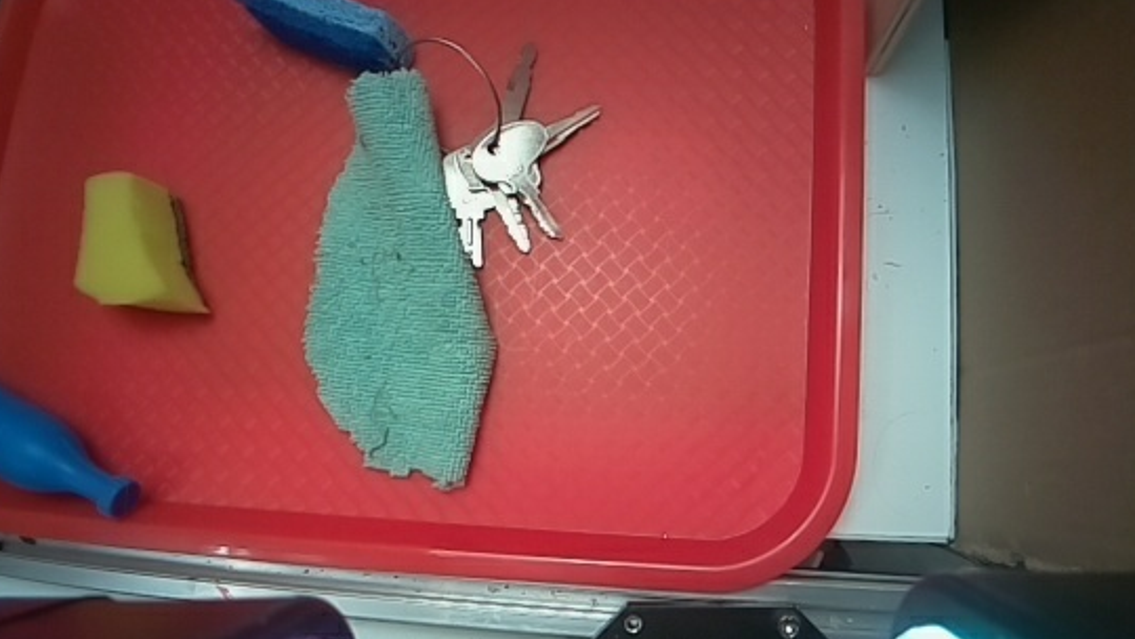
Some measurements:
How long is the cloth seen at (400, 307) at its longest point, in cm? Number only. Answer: 14.5
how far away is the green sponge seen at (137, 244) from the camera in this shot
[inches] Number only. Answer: 10.7
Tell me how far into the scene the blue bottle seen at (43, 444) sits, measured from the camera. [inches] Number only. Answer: 10.8
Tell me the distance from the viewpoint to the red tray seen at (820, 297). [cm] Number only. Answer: 29.3
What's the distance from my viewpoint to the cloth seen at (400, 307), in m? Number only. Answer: 0.290
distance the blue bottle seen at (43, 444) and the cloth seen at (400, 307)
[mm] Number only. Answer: 161
